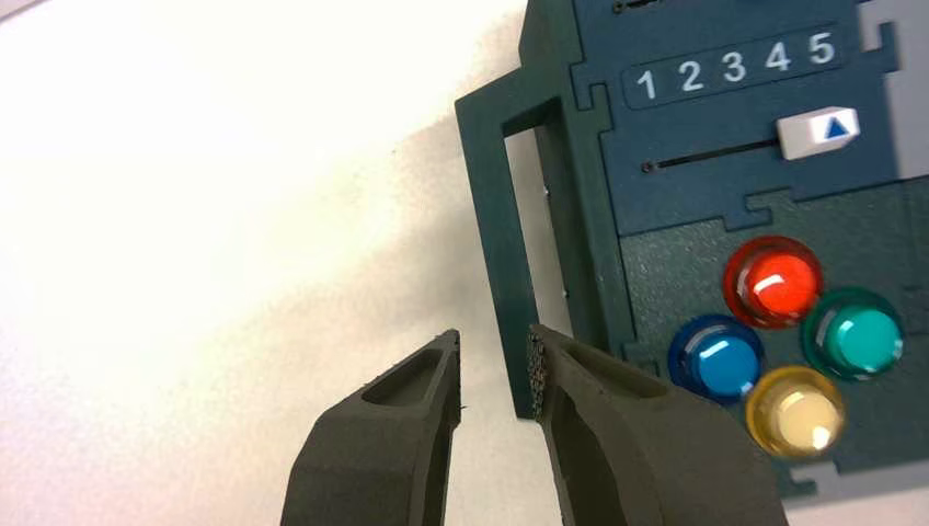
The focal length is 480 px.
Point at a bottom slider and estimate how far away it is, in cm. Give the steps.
Location: (817, 132)
Opposite edges: (813, 110), (824, 153)
Size in pixels = sqrt((824 - 813)^2 + (153 - 110)^2) = 44 px
Actual size: about 1.5 cm
Depth = focal length * actual size / size in pixels = 480 * 1.5 / 44 = 16.4 cm
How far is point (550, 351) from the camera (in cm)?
11.9
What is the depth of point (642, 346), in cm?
16.9
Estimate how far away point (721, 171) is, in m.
0.165
